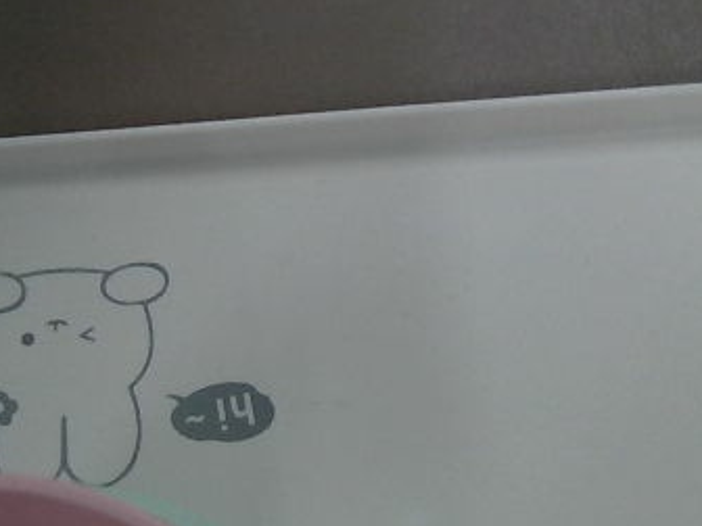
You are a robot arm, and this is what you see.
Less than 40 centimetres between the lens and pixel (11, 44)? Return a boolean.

true

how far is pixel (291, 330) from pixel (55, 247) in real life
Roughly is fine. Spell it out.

seven centimetres

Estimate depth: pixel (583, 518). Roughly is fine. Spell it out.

twenty-five centimetres

